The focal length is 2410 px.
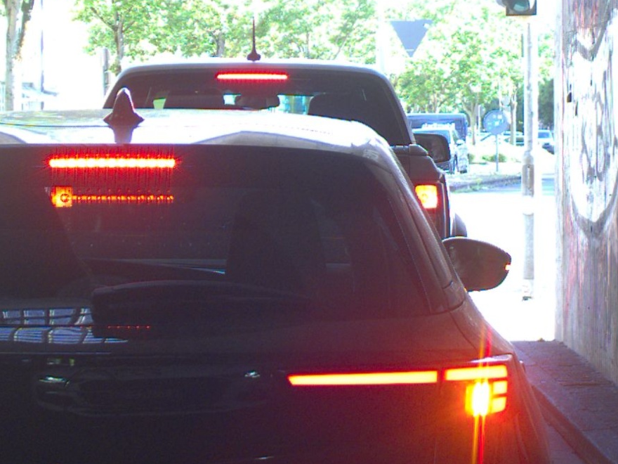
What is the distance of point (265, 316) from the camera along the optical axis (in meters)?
4.40

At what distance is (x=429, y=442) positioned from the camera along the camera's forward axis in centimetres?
442

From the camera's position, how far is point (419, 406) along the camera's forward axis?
14.5 feet

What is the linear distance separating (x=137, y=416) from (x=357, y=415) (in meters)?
0.40

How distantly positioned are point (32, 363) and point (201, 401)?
15.7 inches

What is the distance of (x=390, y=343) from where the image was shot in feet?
14.8

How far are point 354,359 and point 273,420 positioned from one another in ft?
0.86

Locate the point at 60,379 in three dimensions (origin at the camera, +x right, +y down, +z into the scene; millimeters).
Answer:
(-419, 247, 4078)

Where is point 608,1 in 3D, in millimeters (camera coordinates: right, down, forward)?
(1788, -1365, 14299)

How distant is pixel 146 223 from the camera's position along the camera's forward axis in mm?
4768

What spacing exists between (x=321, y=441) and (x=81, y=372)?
17.7 inches

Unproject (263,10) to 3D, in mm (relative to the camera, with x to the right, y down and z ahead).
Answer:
(-1519, -7243, 78997)

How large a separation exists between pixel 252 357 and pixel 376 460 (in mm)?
296

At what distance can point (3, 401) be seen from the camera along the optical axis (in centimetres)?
431

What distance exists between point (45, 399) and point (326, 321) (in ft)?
1.73

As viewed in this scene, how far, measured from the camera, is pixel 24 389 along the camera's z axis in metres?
4.33

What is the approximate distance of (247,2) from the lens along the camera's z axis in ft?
259

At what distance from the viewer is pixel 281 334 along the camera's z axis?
4.44m
